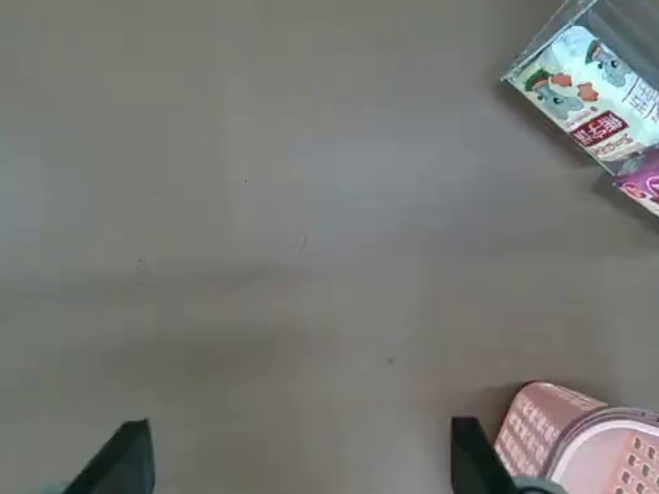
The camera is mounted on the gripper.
If I'm looking through this camera, how far away is point (458, 170)? -> approximately 23.8 inches
If I'm looking through this camera, how far away is point (585, 360)? -> approximately 24.8 inches
If I'm looking through this camera, how far away is point (347, 218)? -> approximately 23.8 inches
If I'm looking through this camera, how far away is point (394, 97)? -> approximately 23.4 inches
If I'm looking through this camera, how far away is point (292, 209)? -> approximately 23.7 inches
If I'm looking through this camera, how far away is point (640, 37)? -> approximately 19.6 inches
So how far away from us is point (498, 401) in this picture? -> approximately 24.8 inches
Roughly how far is point (292, 209) from point (394, 97) in the actual scene? -> approximately 7.1 inches
